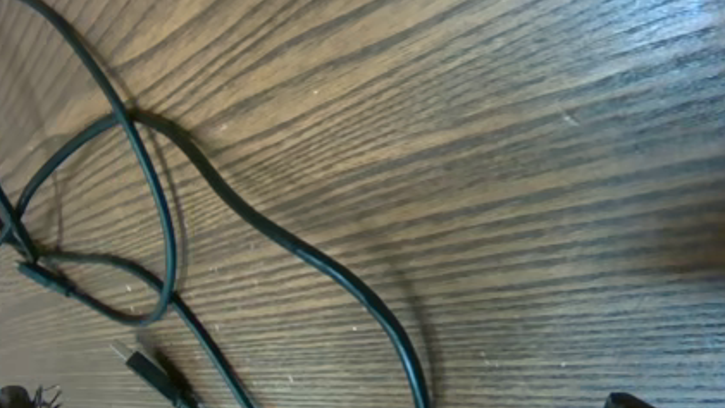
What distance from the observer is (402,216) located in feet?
0.493

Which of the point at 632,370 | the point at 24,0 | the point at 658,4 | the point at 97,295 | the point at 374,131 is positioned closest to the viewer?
the point at 658,4

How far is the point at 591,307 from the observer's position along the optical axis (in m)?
0.128

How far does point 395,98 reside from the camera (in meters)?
0.141

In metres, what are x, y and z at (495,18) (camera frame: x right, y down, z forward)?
(0.028, -0.040, 0.122)

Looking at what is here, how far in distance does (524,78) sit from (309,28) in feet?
0.197

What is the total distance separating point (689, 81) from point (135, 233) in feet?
0.668

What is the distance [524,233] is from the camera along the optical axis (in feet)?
0.434

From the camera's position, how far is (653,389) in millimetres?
126

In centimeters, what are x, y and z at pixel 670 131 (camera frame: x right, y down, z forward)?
(5.8, -1.4, 11.0)

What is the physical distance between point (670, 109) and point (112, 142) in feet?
0.640

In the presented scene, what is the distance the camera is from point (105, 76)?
21.0cm

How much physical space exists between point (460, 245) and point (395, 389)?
0.185 feet

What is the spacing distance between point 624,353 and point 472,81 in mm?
70

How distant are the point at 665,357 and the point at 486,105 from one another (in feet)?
0.218

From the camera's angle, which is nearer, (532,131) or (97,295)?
(532,131)

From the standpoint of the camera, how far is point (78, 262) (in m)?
0.269

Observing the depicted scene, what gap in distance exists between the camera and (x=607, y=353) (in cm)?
12.9

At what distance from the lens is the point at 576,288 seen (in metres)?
0.129

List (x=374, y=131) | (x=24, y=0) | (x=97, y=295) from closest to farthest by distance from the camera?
(x=374, y=131), (x=24, y=0), (x=97, y=295)

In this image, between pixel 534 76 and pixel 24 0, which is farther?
pixel 24 0

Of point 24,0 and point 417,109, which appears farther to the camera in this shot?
point 24,0

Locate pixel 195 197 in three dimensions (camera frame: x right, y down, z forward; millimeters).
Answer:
(-61, -2, 199)
